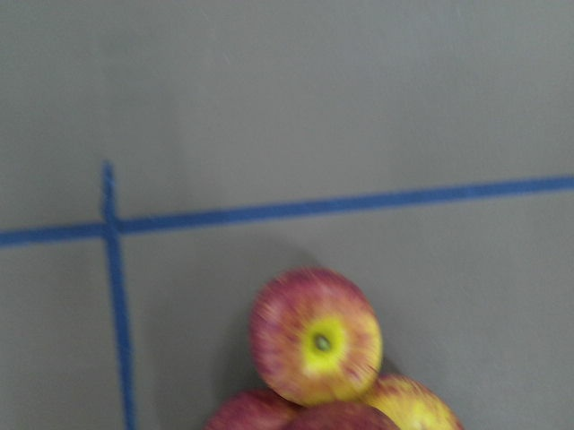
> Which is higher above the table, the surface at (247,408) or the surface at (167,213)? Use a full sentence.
Of the surface at (247,408) and the surface at (167,213), the surface at (247,408) is higher.
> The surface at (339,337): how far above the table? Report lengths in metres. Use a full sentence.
Measured up from the table, the surface at (339,337) is at 0.045 m.
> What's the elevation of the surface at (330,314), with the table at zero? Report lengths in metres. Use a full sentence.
Measured up from the table, the surface at (330,314) is at 0.044 m.
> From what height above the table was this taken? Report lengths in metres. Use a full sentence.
The lens's height over the table is 0.251 m.
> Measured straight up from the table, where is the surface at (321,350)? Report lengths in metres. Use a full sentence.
Relative to the table, the height of the surface at (321,350) is 0.045 m.
